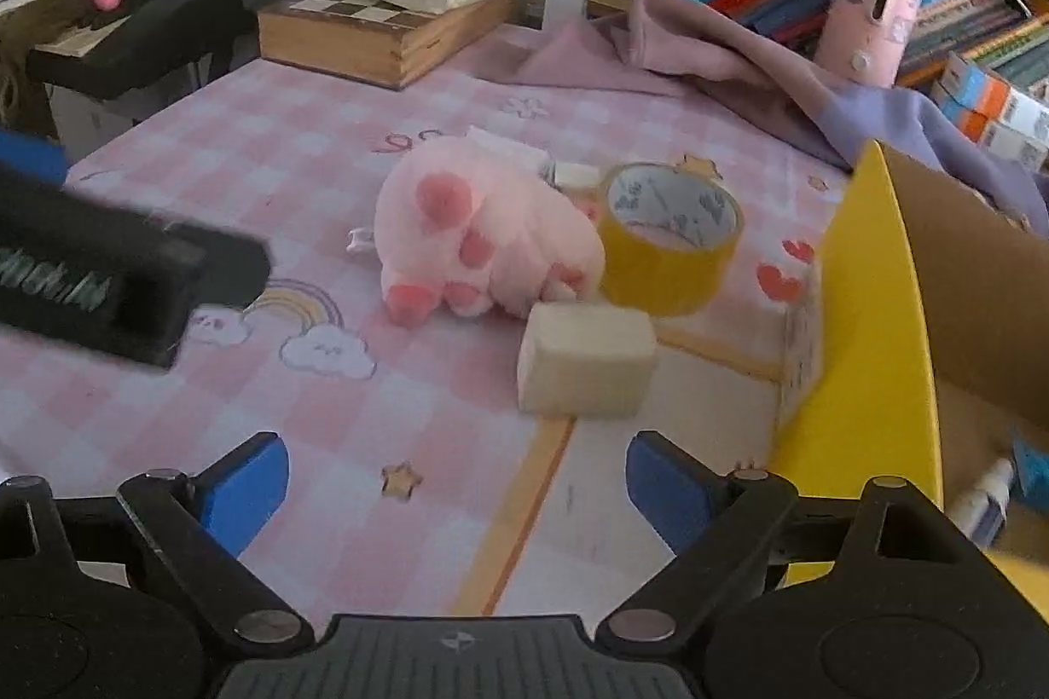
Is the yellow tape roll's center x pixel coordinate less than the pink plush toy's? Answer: no
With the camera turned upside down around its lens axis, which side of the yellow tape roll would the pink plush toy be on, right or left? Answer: right
